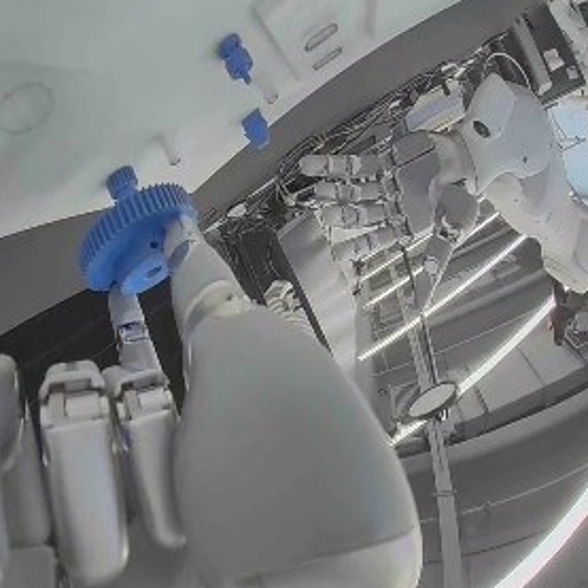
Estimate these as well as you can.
farthest of the spot at pixel (468, 330) and the spot at pixel (421, 457) ... the spot at pixel (468, 330)
nearest to cam (the spot at pixel (251, 185)|the spot at pixel (468, 406)) ... the spot at pixel (251, 185)
depth to the spot at pixel (402, 340) ... 4.75m
